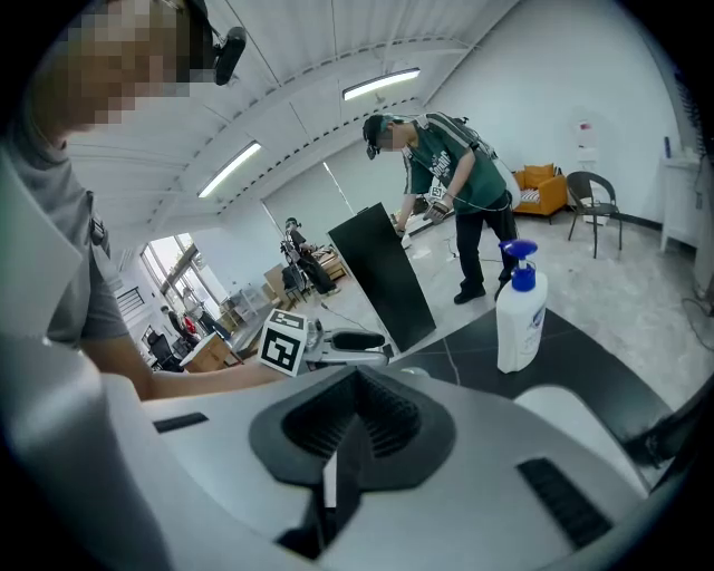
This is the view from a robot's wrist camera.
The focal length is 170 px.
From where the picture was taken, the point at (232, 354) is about 80.4 in away.
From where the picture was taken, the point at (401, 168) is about 132.3 in away.
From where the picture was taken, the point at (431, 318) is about 46.4 in away.
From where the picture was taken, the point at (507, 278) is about 42.4 in away.
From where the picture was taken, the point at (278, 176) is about 126.8 in away.
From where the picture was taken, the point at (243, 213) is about 134.5 in away.
